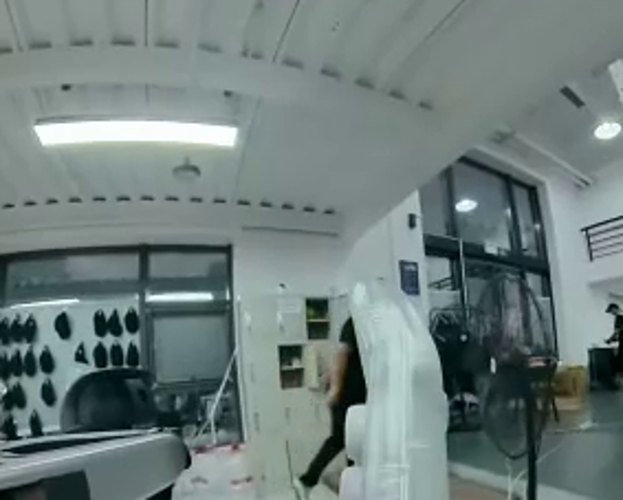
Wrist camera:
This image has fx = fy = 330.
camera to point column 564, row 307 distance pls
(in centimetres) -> Roughly 493.3 cm.
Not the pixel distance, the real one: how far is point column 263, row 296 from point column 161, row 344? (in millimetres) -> About 1251 mm, straight-line.
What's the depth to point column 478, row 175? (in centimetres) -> It's 585.5 cm away.
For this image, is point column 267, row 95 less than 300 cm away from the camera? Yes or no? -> Yes.
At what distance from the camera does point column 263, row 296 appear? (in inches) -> I'd say 123.4 in.
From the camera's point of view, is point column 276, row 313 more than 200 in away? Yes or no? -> No.
